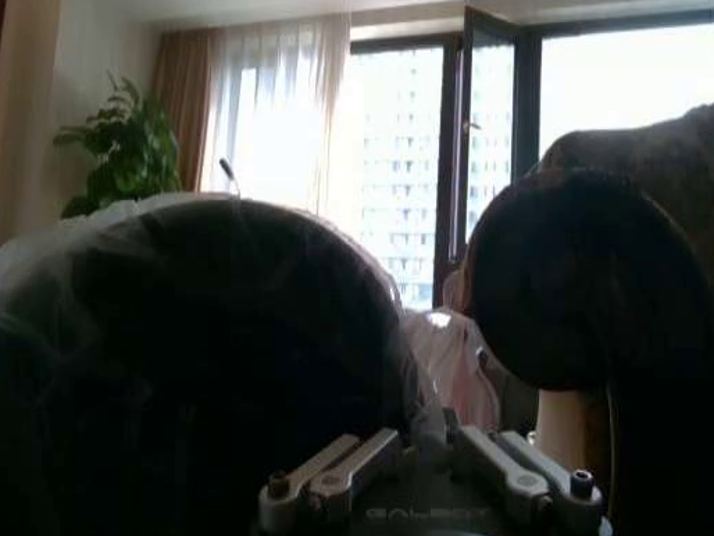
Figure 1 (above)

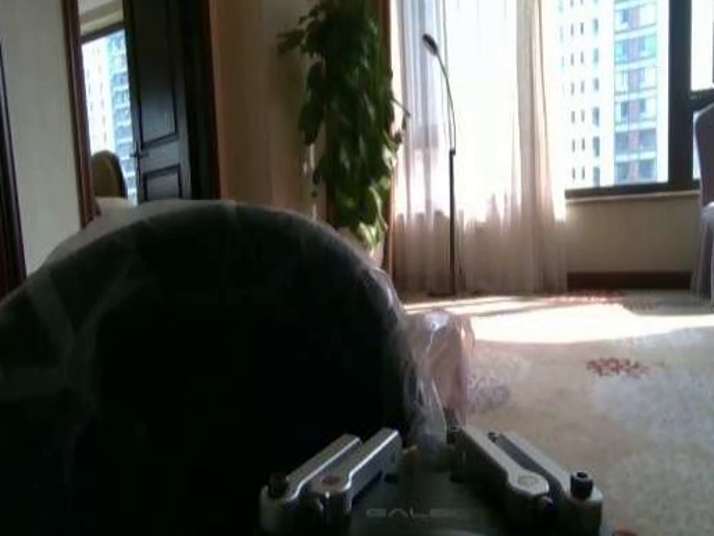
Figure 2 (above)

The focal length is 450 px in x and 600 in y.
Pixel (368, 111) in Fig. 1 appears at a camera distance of 3.62 m.
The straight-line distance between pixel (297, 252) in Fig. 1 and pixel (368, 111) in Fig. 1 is 3.52 m.
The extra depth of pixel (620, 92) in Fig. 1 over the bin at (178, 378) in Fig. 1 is 2.87 m.
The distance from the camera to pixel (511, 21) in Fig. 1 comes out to 3.29 m.
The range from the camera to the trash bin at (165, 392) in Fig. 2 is 0.22 m.
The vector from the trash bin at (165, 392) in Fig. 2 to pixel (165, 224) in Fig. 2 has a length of 0.06 m.
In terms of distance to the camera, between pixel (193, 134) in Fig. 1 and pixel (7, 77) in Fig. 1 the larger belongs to pixel (193, 134) in Fig. 1.
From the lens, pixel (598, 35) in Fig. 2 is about 3.01 m away.
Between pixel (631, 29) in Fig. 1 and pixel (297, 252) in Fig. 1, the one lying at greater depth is pixel (631, 29) in Fig. 1.
